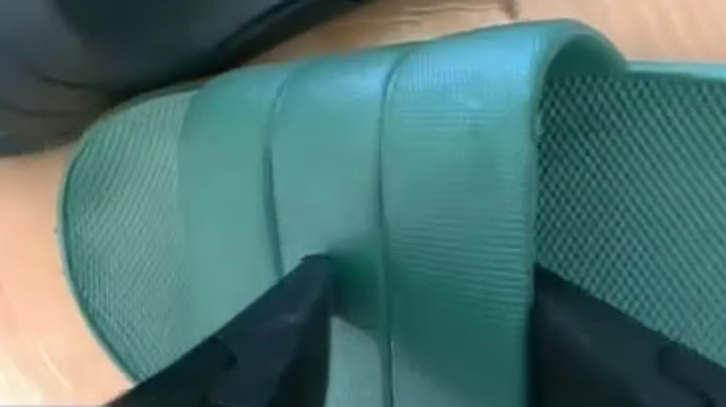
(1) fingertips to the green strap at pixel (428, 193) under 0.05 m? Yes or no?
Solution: yes
